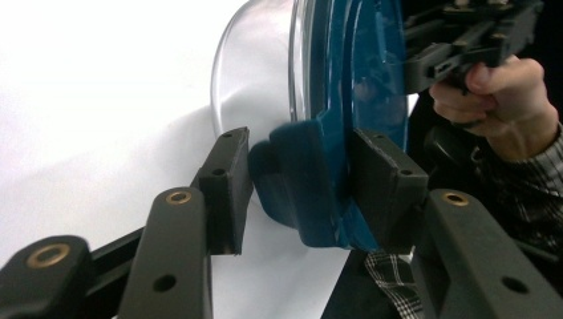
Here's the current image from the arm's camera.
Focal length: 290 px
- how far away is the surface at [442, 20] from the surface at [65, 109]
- about 27.2cm
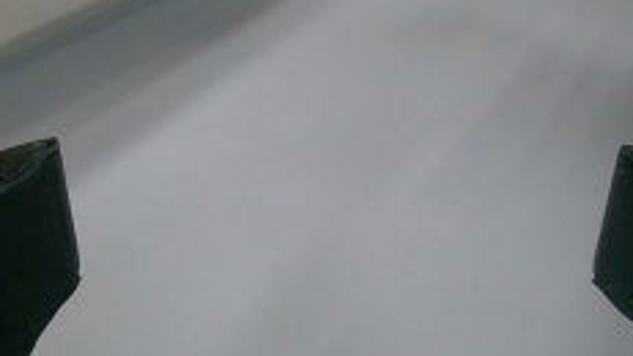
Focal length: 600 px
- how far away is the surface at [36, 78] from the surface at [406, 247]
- about 18.4cm
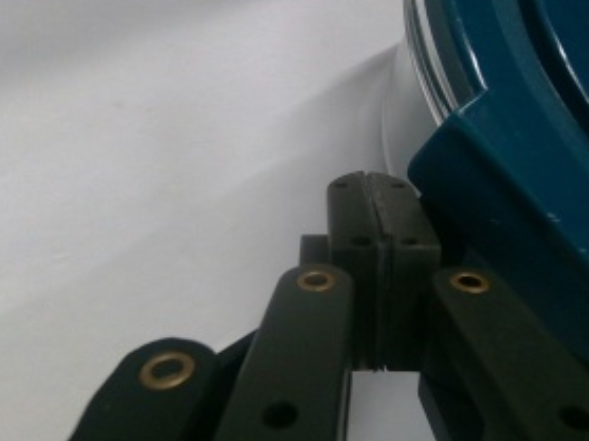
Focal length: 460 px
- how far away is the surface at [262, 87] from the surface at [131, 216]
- about 5.8cm
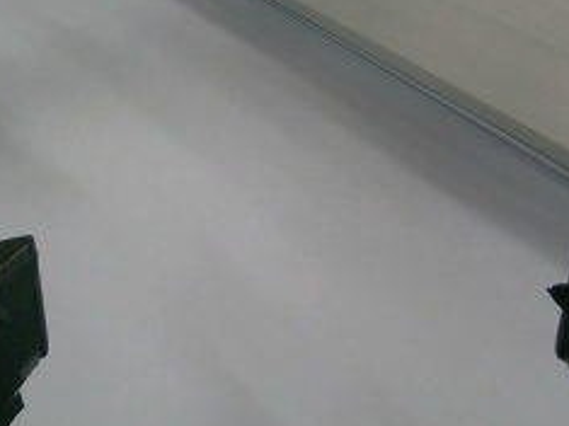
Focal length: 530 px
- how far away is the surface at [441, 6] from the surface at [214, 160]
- about 17.5cm
